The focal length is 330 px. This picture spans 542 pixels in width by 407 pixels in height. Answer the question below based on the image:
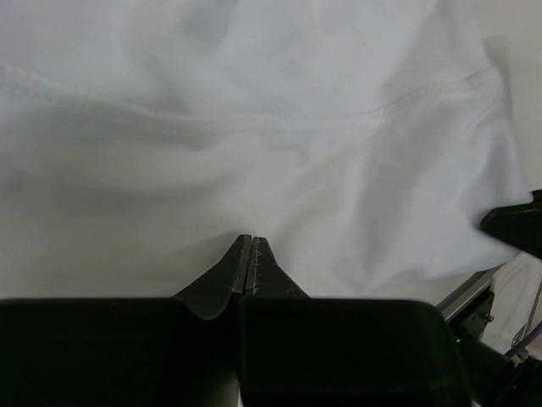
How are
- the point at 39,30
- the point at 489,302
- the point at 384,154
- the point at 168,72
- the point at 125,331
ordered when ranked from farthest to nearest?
the point at 489,302
the point at 384,154
the point at 168,72
the point at 39,30
the point at 125,331

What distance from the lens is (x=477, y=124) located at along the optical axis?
0.197 metres

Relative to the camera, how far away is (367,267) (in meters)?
0.211

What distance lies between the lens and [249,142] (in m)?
0.150

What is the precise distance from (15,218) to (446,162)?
21.5cm

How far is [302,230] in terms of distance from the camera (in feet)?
0.596

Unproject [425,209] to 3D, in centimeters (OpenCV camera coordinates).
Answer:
(9.8, 0.2, 20.1)

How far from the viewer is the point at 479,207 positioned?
18.7 cm

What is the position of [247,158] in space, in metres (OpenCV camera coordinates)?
(-0.008, -0.022, 0.153)

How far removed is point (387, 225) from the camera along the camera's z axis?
20.4 centimetres

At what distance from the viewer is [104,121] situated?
11.4 cm

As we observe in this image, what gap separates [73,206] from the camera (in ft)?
0.388

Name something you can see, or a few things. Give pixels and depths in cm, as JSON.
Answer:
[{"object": "clothing", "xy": [254, 127], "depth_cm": 15.0}]

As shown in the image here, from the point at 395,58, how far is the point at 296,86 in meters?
0.071

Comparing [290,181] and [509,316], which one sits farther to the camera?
[509,316]

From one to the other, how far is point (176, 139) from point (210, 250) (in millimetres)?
54

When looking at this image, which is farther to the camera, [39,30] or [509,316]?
[509,316]
